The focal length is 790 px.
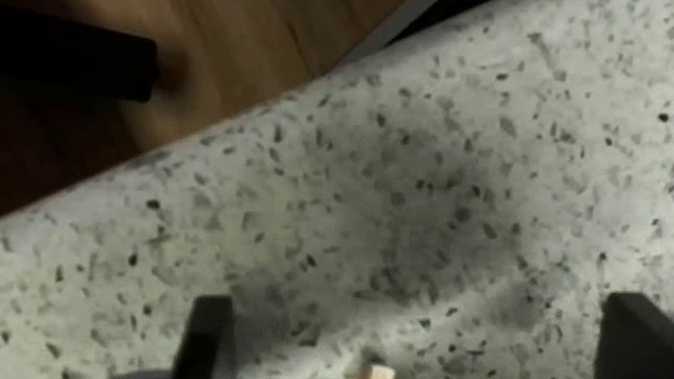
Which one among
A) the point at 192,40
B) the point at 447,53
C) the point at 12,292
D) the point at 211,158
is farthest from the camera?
the point at 192,40

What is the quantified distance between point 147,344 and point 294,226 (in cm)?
4.2

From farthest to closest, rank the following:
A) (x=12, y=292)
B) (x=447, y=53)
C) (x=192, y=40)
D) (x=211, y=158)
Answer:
(x=192, y=40) > (x=447, y=53) > (x=211, y=158) > (x=12, y=292)

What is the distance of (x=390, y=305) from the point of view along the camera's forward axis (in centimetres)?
18.0

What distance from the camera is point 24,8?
0.97m

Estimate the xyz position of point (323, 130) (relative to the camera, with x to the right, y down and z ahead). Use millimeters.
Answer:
(-3, -13, 183)

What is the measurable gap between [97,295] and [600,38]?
0.14 meters

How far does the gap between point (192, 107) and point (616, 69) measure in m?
0.87

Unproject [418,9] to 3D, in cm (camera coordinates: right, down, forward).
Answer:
(6.1, -13.6, 62.3)

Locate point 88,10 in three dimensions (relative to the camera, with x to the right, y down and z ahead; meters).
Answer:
(-0.315, -0.226, 1.000)

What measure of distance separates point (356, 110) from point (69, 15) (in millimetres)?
895

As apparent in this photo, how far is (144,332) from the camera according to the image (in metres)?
0.16

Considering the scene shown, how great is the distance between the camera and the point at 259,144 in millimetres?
178

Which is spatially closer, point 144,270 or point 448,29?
point 144,270

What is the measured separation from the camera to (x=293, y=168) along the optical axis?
17.9 cm

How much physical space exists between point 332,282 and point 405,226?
0.02 meters

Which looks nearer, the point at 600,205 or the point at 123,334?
the point at 123,334

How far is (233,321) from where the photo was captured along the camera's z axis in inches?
6.42

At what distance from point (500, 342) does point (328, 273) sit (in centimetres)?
4.5

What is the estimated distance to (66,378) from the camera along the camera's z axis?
15.4 centimetres

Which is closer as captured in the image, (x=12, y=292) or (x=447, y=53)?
(x=12, y=292)

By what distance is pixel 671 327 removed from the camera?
0.15 m

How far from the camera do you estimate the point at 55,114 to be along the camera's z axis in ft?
3.28
